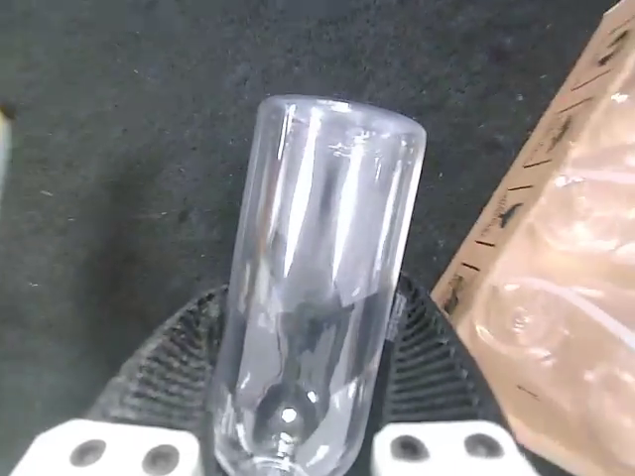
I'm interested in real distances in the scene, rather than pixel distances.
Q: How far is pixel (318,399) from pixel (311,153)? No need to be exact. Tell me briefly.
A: Straight-line distance, pixel (318,399) to pixel (311,153): 61 mm.
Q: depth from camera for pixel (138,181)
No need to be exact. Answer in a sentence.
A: Measured from the camera, pixel (138,181) is 190 mm away.
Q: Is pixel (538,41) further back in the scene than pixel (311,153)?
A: yes
